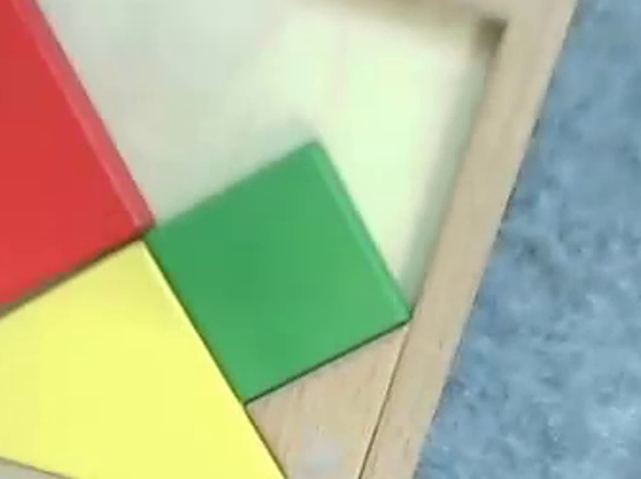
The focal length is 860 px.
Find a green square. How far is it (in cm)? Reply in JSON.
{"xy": [277, 269], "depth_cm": 15.3}
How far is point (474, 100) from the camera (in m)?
0.149
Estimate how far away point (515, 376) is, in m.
0.167
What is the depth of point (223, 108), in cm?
15.3
